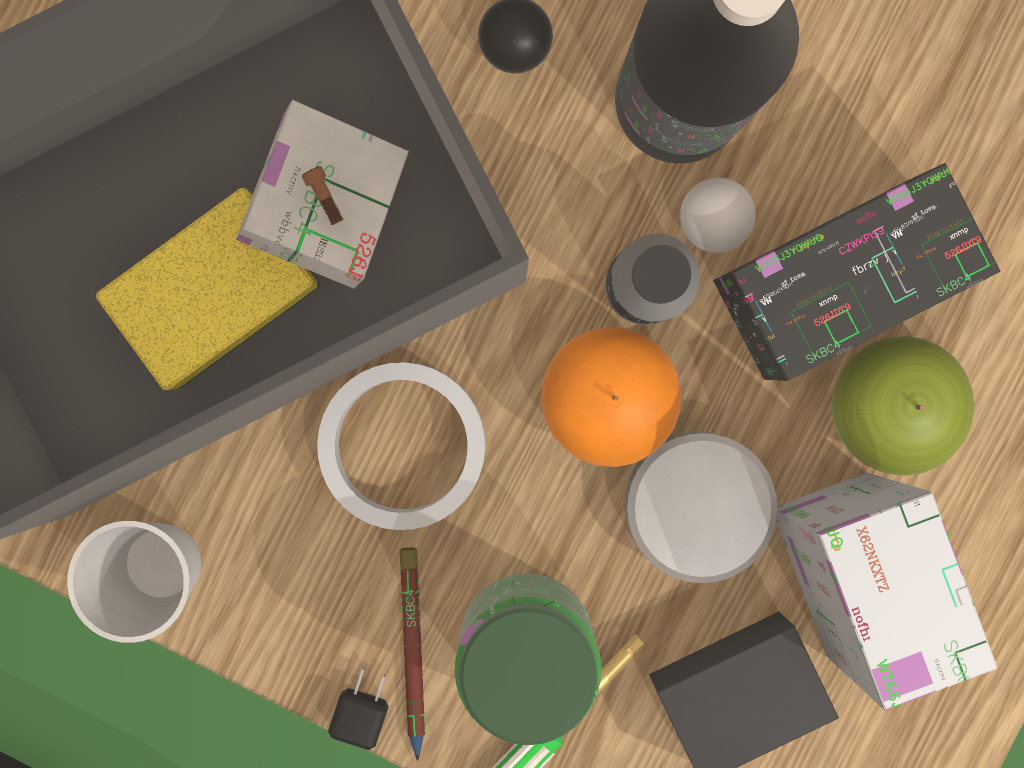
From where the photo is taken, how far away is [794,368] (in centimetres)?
89.8

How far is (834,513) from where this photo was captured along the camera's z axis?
879 millimetres

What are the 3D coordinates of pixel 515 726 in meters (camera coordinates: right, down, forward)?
(0.002, 0.175, 0.863)

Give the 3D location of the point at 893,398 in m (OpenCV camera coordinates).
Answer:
(0.207, 0.008, 0.915)

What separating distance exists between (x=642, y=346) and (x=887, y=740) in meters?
0.280

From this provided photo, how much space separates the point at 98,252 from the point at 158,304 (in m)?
0.063

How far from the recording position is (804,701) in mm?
932

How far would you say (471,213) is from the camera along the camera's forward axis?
3.218 ft

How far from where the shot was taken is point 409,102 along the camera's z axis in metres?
0.980

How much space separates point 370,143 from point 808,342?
0.884 ft

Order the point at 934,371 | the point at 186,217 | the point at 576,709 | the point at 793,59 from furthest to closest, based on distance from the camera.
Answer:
the point at 186,217 → the point at 934,371 → the point at 576,709 → the point at 793,59

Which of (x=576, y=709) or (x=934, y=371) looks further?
(x=934, y=371)

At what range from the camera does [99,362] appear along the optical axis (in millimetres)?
982

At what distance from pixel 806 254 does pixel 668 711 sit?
262mm

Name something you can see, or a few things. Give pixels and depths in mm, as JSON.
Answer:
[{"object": "block", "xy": [744, 695], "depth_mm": 931}, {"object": "cup", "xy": [133, 579], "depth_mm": 982}]

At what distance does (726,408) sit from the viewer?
98.5cm

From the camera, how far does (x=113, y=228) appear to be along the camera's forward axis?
0.981 metres

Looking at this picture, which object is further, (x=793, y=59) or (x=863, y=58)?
(x=863, y=58)
